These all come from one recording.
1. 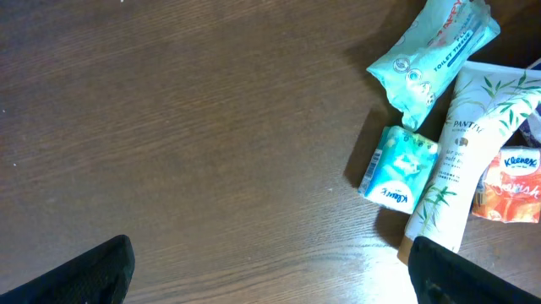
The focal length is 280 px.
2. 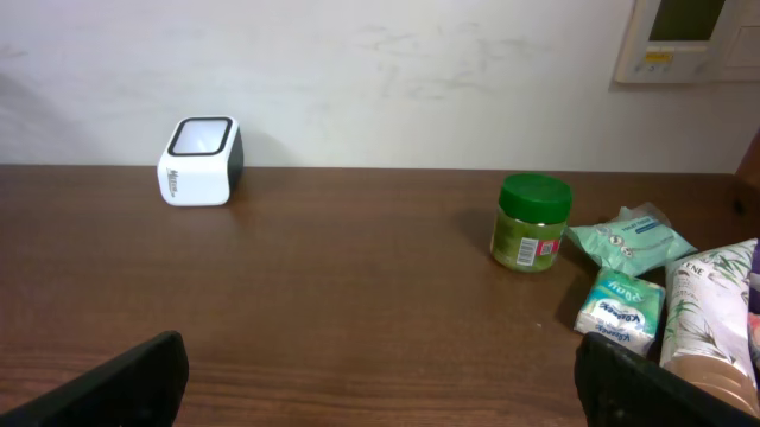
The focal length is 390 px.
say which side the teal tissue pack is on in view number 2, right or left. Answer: right
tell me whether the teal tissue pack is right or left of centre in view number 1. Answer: right
